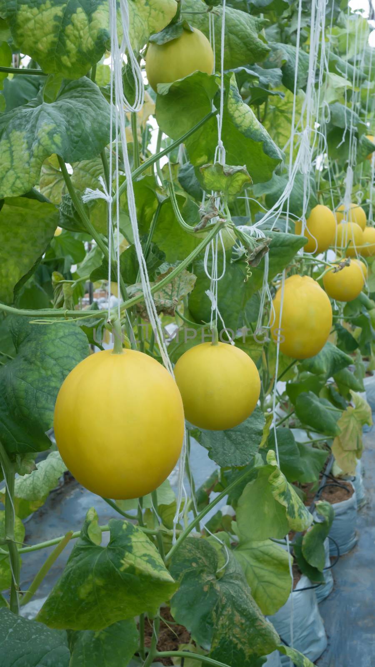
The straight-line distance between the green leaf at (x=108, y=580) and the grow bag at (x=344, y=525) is 1.573m.
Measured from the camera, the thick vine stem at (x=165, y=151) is 0.998m away.
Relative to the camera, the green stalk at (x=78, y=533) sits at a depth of 1.061m.
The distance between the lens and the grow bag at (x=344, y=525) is 2.376m.
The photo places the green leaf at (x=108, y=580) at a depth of 0.904m.
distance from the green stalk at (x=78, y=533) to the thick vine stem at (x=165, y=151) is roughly 0.450m
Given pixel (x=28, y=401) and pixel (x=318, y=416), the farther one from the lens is pixel (x=318, y=416).
